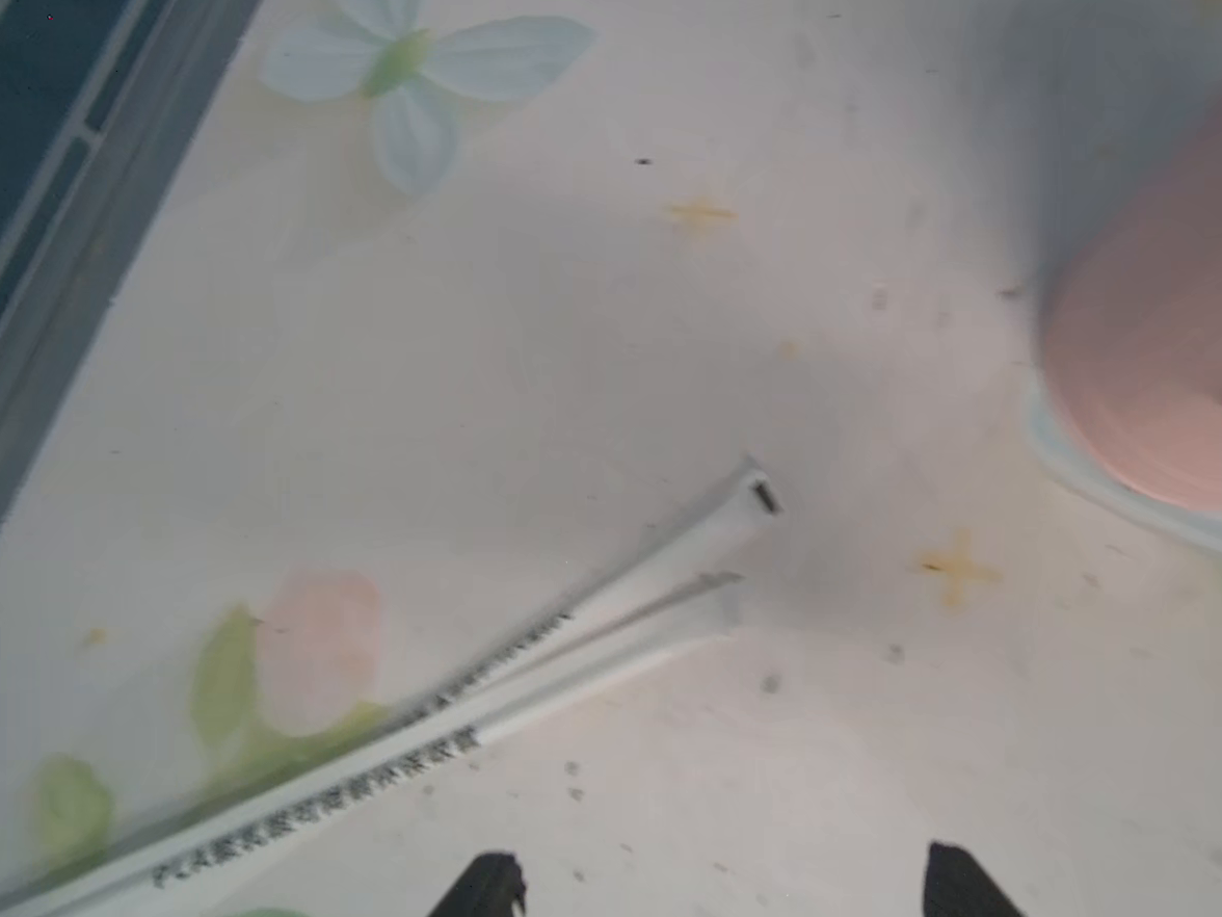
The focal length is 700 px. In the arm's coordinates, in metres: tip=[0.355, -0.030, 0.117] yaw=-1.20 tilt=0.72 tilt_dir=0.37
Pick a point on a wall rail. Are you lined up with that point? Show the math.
Wall rail: pixel (12, 314)
Going straight down, the gripper lands at: (716, 752)
Gap right in the image ≈ -0.248 m
Gap up in the image ≈ 0.136 m
Image right, in the arm's axes = (cos(yaw), sin(yaw)) = (cos(-1.20), sin(-1.20)) = (0.362, -0.932)
Image up, in the arm's axes = (-sin(yaw), cos(yaw)) = (0.932, 0.362)
Move = gap right · image right + gap up · image up = -0.248 · (0.362, -0.932) + 0.136 · (0.932, 0.362) = (0.037, 0.280) m
Target = tip + move = (0.355, -0.030) + (0.037, 0.280) = (0.392, 0.250) m
Length of the move = √(0.037² + 0.280²) = 0.282 m
Lined up (within 0.02 m)? 0.282 ≥ 0.02, so no
